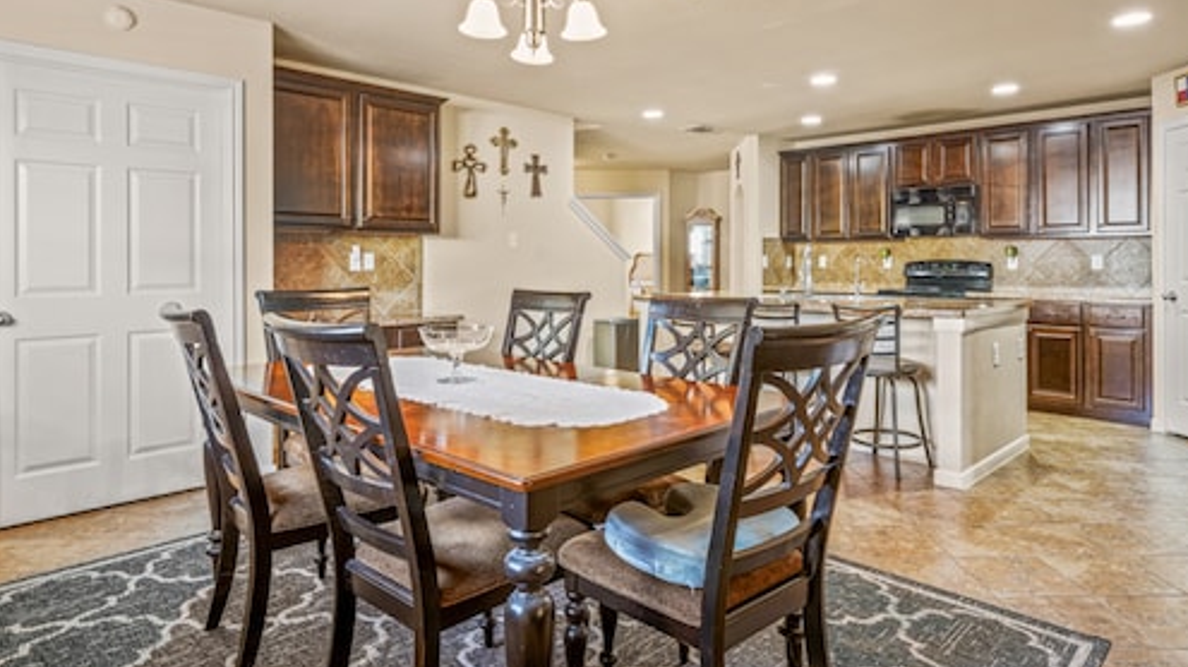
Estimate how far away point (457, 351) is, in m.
2.35
